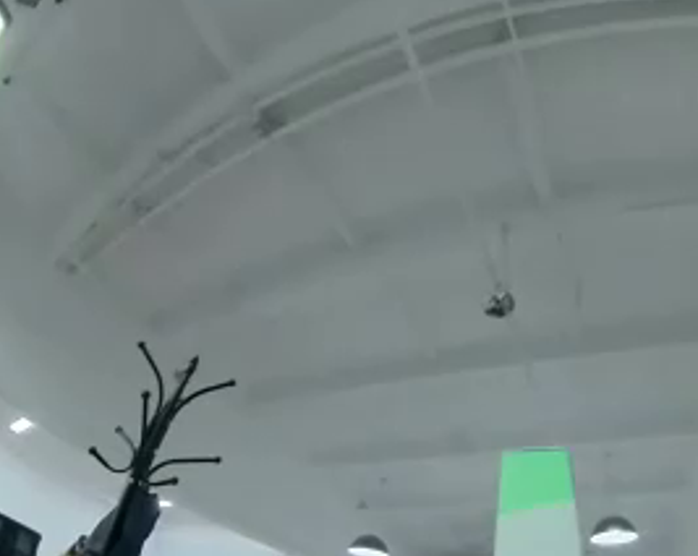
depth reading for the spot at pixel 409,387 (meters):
4.7
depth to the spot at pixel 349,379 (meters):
5.0
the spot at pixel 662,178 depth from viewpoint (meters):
2.5
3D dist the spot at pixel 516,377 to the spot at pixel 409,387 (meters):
1.3
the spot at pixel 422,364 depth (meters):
4.5
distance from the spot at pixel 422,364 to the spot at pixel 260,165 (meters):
2.6
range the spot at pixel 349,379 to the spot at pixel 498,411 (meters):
1.9
